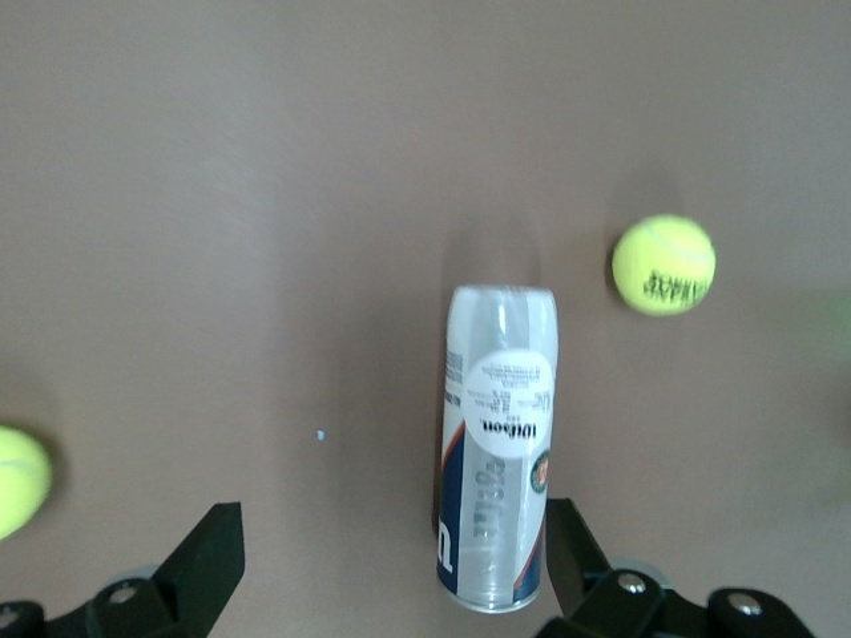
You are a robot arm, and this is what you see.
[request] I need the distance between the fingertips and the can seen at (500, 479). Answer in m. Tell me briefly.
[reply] approx 0.180 metres
